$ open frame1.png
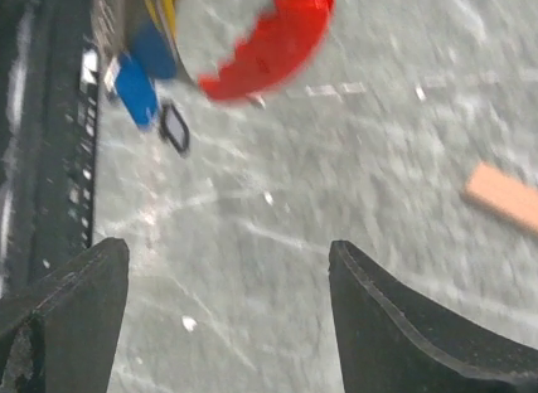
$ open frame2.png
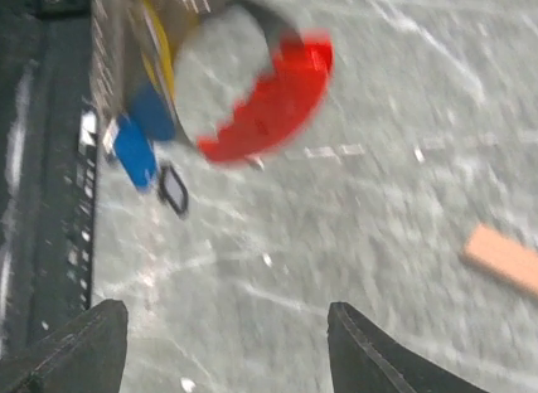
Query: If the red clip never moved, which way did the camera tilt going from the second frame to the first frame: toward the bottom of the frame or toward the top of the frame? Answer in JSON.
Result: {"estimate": "toward the bottom of the frame"}
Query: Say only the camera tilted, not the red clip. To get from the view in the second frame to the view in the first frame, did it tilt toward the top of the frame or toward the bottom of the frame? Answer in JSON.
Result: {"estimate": "toward the bottom of the frame"}
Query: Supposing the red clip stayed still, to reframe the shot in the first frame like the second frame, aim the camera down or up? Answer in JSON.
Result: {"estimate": "up"}
